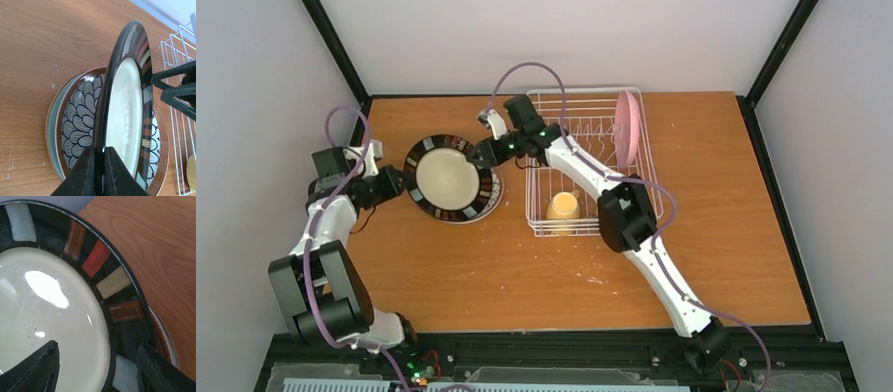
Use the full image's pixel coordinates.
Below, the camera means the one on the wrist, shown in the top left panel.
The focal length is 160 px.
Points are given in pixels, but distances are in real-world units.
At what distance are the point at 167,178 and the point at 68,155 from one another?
0.24 metres

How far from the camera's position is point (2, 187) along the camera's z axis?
17.0 centimetres

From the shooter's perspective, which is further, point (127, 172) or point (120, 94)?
point (120, 94)

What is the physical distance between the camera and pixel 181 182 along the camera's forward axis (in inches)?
13.56

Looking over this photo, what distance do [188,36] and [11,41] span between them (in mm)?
606

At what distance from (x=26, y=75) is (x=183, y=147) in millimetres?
381

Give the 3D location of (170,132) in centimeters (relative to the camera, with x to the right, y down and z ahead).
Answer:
(16.9, 8.0, 37.2)

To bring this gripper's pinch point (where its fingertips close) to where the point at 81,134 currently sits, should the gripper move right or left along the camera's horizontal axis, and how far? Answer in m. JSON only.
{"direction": "left", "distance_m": 0.023}

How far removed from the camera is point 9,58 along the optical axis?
0.21 metres

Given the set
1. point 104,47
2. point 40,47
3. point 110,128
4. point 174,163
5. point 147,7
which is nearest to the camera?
point 110,128

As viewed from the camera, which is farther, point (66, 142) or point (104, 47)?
point (104, 47)

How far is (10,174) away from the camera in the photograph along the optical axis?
177mm

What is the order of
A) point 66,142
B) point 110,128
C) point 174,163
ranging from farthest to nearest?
point 174,163 → point 66,142 → point 110,128

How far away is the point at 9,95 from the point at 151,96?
0.21 meters

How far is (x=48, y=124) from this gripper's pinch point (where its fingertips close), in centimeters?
10.6

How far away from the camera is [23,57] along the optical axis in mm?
223

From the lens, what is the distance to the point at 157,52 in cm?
44.0

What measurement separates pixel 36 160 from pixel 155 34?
0.44 metres

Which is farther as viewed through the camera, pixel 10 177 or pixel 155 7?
pixel 155 7

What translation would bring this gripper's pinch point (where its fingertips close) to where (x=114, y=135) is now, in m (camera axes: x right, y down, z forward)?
(0.016, 0.004, 0.071)

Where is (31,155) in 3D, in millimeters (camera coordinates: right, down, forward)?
(-82, 71, 195)

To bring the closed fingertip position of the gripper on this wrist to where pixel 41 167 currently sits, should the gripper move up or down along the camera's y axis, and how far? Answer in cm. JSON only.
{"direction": "down", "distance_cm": 5.2}

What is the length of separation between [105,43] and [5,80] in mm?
205

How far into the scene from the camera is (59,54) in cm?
25.8

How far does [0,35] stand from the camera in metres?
0.21

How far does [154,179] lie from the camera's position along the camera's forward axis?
0.25 meters

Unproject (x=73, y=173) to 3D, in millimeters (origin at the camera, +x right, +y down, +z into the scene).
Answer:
(-10, 30, 63)
